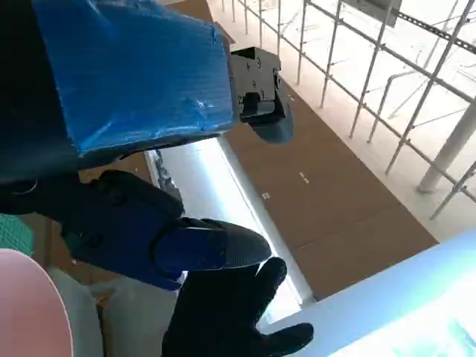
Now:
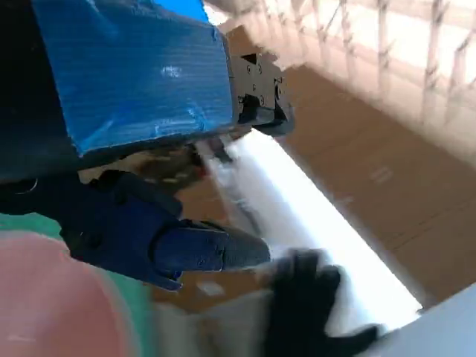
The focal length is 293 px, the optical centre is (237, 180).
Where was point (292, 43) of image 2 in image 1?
[253, 30]
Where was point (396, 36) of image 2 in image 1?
[345, 51]
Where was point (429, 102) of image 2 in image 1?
[360, 118]
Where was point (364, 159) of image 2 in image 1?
[297, 158]
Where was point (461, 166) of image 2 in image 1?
[374, 180]
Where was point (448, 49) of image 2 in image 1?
[384, 75]
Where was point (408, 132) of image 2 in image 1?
[338, 141]
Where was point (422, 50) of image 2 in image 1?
[364, 69]
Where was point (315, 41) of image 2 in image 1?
[275, 34]
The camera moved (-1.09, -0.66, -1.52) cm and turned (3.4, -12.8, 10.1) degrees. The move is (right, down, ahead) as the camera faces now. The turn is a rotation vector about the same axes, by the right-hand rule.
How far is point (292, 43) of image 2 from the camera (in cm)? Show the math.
Same point in image 1: (253, 30)
Lens distortion: small
With the camera's turn undone = (253, 30) rotated by (-3.4, 12.8, -10.1) degrees = (293, 41)
Parallax in y = 41 - 43 = -2 px, too small to triangulate
Estimated depth ~ 393.2 cm
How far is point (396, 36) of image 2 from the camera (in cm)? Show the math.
Same point in image 1: (345, 51)
Lens distortion: small
With the camera's turn undone = (345, 51) rotated by (-3.4, 12.8, -10.1) degrees = (397, 35)
Parallax in x = 397 - 396 = 1 px, too small to triangulate
Estimated depth ~ 270.4 cm
